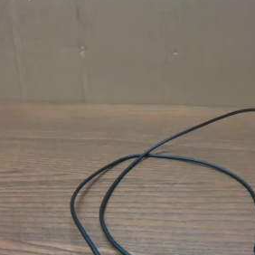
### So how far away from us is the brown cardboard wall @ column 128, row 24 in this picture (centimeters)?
~57.3 cm

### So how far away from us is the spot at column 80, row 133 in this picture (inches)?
~21.0 in

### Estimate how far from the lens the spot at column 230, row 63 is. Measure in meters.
~0.583 m

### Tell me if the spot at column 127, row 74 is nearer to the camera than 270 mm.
no

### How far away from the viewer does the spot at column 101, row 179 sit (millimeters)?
~417 mm

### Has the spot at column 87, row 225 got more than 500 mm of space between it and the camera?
no

